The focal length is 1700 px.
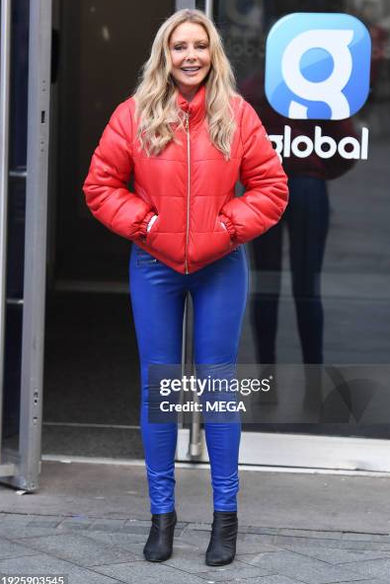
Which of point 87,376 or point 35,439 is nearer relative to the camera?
point 35,439

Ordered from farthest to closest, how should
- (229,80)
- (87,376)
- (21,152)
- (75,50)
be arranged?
(75,50) → (87,376) → (21,152) → (229,80)

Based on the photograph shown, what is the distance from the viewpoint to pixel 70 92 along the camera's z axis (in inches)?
658

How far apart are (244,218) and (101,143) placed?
0.59 meters

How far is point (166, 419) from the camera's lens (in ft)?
20.8

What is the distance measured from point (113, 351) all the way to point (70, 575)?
6176 millimetres

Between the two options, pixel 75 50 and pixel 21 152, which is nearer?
pixel 21 152

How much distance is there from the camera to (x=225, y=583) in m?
6.02

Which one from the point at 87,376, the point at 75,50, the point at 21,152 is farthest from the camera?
the point at 75,50

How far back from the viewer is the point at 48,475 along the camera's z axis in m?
7.99

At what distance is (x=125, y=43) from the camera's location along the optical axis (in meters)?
16.6

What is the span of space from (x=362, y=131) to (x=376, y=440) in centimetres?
147

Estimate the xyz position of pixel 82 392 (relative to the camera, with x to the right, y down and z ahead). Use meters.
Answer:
(-0.69, 0.61, 10.43)

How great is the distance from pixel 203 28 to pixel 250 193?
61 cm

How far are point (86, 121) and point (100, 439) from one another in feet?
26.7

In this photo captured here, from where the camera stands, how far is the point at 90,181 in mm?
6140

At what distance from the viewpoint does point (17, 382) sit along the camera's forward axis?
7611 millimetres

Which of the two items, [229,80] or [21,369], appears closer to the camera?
[229,80]

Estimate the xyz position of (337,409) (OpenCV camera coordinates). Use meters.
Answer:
(0.68, 0.57, 8.16)

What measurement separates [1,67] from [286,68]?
1.31 m

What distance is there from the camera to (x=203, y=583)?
6010mm

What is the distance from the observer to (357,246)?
802 centimetres

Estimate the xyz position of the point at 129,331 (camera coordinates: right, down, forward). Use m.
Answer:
(-0.51, 0.31, 13.34)
